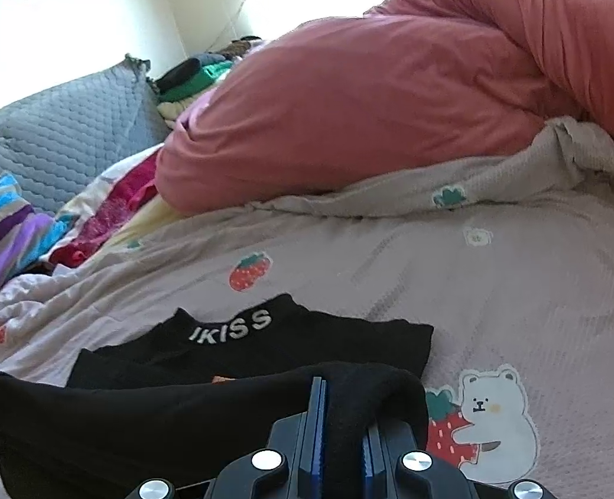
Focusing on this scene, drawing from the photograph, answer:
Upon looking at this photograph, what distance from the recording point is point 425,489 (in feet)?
0.200

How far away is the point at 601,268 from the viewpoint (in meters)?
0.251

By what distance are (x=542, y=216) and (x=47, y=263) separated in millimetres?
1008

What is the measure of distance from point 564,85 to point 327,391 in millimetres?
449

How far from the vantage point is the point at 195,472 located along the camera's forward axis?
152mm

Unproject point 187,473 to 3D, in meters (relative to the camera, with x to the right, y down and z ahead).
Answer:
(-0.065, 0.111, 0.153)

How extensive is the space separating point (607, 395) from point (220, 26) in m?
3.003

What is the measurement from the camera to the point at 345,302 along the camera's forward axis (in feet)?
1.123

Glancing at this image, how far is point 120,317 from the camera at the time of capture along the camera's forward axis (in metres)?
0.469

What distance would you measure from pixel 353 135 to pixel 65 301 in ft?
1.814

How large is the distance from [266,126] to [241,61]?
171mm

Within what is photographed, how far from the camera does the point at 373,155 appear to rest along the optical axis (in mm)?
444

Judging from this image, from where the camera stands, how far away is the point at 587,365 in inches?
7.39

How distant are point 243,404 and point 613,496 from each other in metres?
0.211

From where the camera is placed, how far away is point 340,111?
43.9 centimetres

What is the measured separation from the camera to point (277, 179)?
0.522 meters

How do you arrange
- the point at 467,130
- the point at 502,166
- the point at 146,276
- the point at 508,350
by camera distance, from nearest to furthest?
the point at 508,350 → the point at 502,166 → the point at 467,130 → the point at 146,276

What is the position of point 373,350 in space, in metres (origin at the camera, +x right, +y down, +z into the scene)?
(0.050, 0.075, 0.262)

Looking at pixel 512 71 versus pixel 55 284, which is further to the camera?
pixel 55 284

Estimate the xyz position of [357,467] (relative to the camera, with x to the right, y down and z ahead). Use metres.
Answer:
(0.012, 0.055, 0.080)

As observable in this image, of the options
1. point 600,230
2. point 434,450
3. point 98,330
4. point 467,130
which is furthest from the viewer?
point 98,330

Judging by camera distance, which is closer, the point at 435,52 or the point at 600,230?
the point at 600,230

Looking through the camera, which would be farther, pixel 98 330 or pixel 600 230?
pixel 98 330
